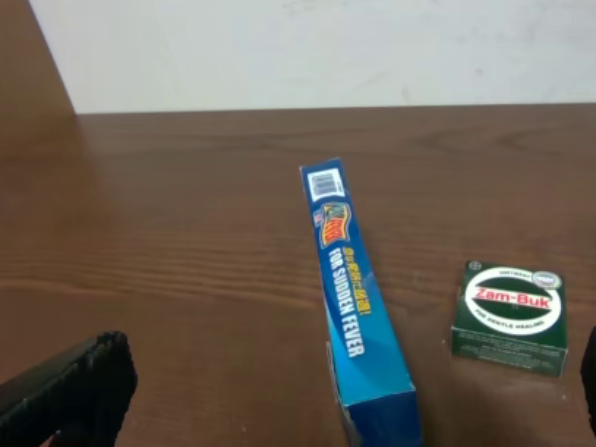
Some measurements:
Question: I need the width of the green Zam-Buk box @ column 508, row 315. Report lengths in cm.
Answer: 6.2

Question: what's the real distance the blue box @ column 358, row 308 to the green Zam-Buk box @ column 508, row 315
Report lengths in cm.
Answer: 12.9

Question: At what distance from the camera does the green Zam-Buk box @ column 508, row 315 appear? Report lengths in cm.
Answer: 27.5

